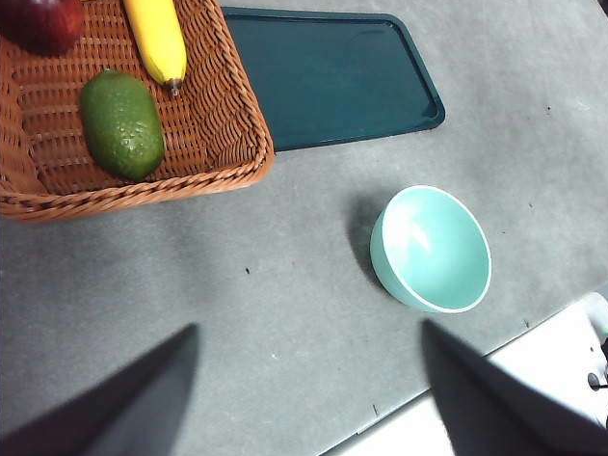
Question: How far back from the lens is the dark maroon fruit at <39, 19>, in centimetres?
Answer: 30.8 centimetres

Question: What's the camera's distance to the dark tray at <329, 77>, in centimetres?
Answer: 48.4 centimetres

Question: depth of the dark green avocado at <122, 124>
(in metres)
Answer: 0.300 metres

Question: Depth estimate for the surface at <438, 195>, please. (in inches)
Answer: 16.6 inches

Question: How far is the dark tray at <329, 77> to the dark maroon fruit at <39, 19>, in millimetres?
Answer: 276 millimetres

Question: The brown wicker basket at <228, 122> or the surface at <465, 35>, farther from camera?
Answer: The surface at <465, 35>

